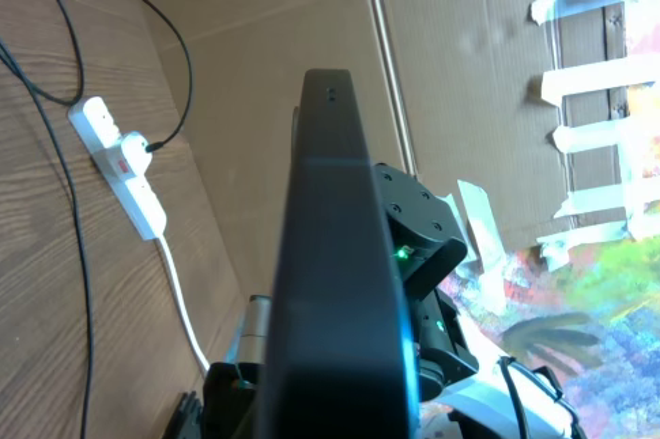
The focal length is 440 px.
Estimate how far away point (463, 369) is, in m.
0.29
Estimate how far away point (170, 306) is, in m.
0.68
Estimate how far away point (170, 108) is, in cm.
88.5
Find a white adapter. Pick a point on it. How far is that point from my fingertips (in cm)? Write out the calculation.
Where the fingertips would meet: pixel (290, 401), depth ≈ 9.5 cm
White adapter: pixel (117, 150), depth ≈ 55.8 cm
Ahead = object depth - fingertip depth = 55.8 - 9.5 = 46.3 cm
Right of the fingertips ≈ -22.4 cm
Down from the fingertips ≈ -15.5 cm
Straight-line distance = √(ahead² + right² + down²) = √(46.3² + (-22.4)² + (-15.5)²) = 53.7 cm
